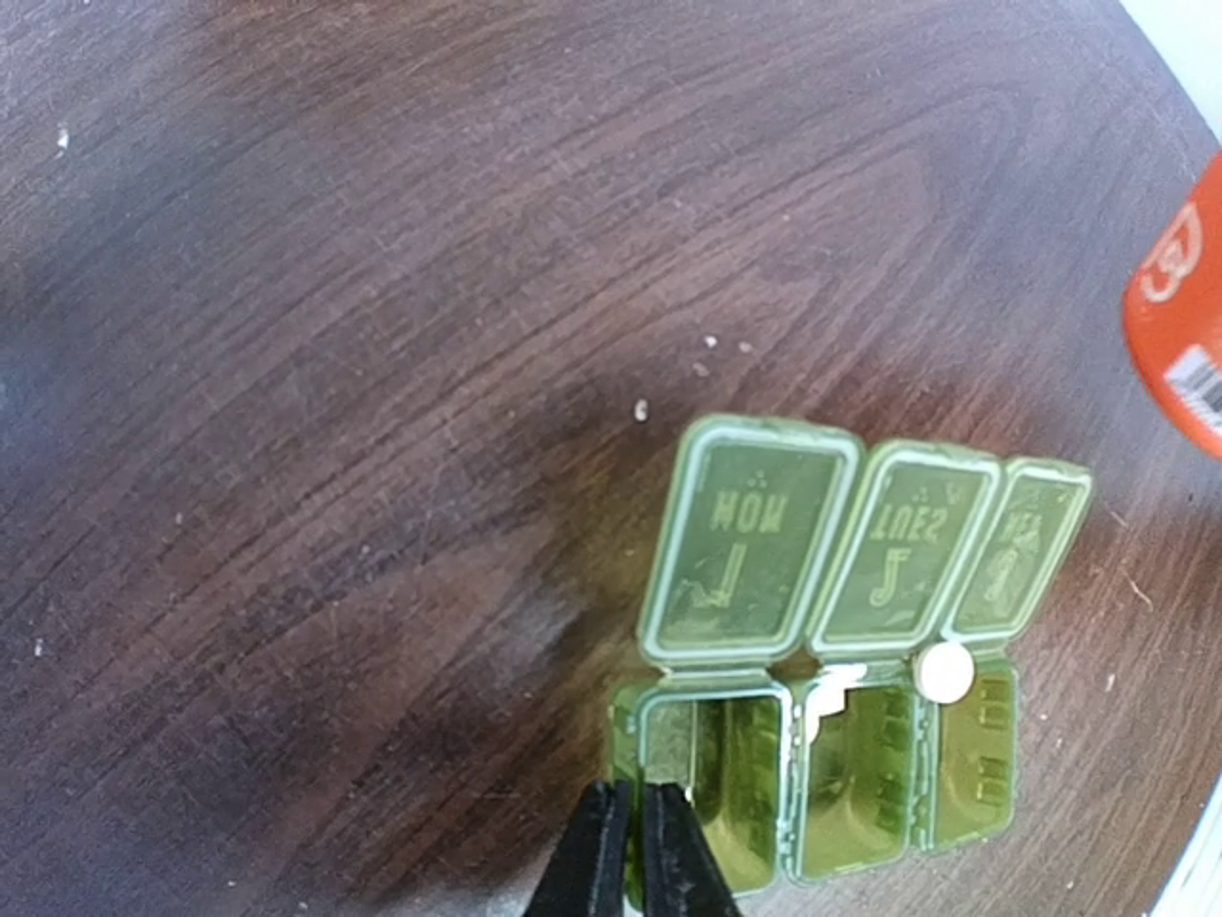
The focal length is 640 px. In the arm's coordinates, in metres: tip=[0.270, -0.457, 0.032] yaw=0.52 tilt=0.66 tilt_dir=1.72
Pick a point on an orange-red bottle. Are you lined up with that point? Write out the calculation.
Orange-red bottle: pixel (1173, 297)
Going straight down, the gripper lands at: (634, 810)
Offset right in the picture ≈ 0.094 m
Offset up in the picture ≈ 0.086 m
Picture right, in the arm's axes = (cos(yaw), sin(yaw)) = (cos(0.52), sin(0.52)) = (0.868, 0.497)
Picture up, in the arm's axes = (-sin(yaw), cos(yaw)) = (-0.497, 0.868)
Move = offset right × picture right + offset up × picture up = 0.094 × (0.868, 0.497) + 0.086 × (-0.497, 0.868) = (0.039, 0.121) m
Goal = tip + move = (0.270, -0.457) + (0.039, 0.121) = (0.309, -0.336) m
Length of the move = √(0.039² + 0.121²) = 0.127 m
Lined up (within 0.02 m)? 0.127 ≥ 0.02, so no
